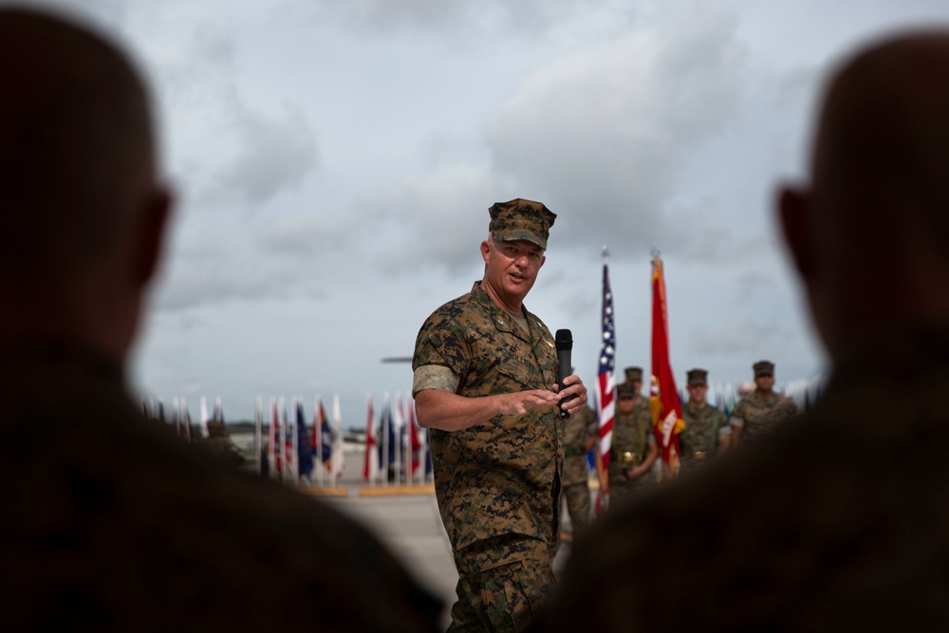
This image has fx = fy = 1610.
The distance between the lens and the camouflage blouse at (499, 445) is 463 cm.
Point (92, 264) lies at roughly 250 cm from the camera.
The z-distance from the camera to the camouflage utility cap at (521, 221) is 488 cm.
